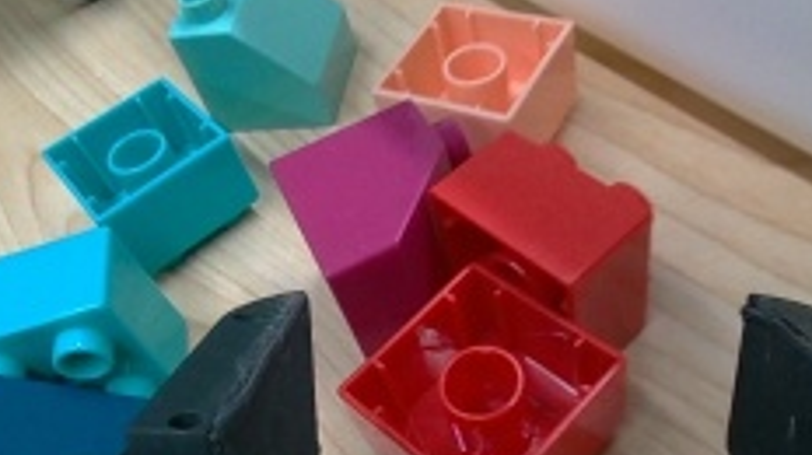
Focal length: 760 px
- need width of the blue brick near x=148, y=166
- 31 millimeters
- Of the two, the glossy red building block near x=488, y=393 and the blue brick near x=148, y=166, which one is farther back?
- The blue brick
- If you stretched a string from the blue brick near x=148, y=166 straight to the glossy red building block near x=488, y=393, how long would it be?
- 89 millimeters
